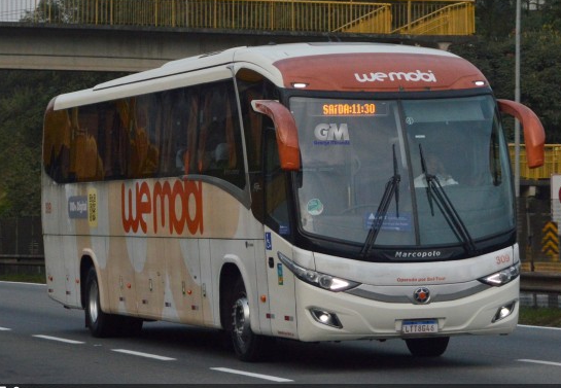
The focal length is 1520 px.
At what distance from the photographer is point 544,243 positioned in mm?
29969

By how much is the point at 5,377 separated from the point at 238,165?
322 cm

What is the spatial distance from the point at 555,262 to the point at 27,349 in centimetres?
1268

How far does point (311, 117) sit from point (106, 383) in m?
3.22

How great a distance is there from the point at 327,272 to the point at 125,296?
239 inches

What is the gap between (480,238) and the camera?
1461 centimetres

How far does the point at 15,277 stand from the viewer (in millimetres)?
45307

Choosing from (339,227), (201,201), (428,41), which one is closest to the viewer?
(339,227)

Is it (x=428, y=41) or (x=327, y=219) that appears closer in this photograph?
(x=327, y=219)

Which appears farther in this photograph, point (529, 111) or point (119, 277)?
point (119, 277)

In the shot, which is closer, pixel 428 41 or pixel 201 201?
pixel 201 201

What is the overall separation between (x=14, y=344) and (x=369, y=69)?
266 inches

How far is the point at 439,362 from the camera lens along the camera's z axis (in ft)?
51.0

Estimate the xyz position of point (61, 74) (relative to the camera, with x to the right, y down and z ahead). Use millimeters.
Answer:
(-11159, -6078, 77220)

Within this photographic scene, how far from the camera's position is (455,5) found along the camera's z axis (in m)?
48.9

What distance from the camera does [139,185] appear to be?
18.8 metres

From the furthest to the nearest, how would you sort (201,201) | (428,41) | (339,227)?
(428,41), (201,201), (339,227)

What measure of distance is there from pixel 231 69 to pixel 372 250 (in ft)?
9.82

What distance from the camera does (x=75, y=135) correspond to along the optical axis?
21652mm

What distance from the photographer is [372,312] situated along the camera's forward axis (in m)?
14.1

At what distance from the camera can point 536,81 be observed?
202ft

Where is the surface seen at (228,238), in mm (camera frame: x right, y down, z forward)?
(-561, 473, 16211)

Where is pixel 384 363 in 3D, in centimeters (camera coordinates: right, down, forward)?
(107, 175, 1557)
